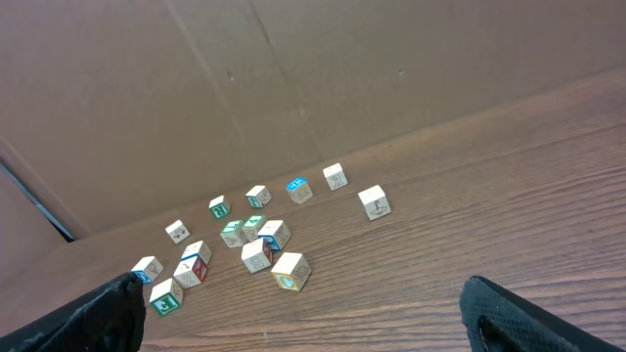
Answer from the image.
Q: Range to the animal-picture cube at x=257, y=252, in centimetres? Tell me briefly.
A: Along the camera's viewing axis, the animal-picture cube at x=257, y=252 is 41.4cm out.
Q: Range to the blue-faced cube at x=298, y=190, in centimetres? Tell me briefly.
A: Along the camera's viewing axis, the blue-faced cube at x=298, y=190 is 53.2cm out.
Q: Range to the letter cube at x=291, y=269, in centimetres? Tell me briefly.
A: Along the camera's viewing axis, the letter cube at x=291, y=269 is 35.7cm out.
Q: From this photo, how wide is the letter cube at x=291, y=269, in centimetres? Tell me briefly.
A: The letter cube at x=291, y=269 measures 3.9cm across.
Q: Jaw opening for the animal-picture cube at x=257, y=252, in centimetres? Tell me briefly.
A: In reality, the animal-picture cube at x=257, y=252 is 3.9cm wide.
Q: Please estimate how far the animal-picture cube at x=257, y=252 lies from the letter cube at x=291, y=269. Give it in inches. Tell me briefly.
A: The straight-line distance between the animal-picture cube at x=257, y=252 and the letter cube at x=291, y=269 is 2.9in.
